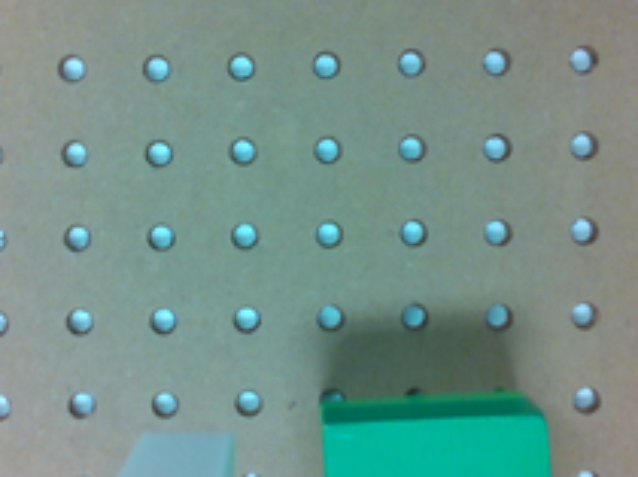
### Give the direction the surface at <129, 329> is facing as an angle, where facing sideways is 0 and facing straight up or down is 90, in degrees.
90

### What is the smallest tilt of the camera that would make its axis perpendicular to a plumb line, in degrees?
86

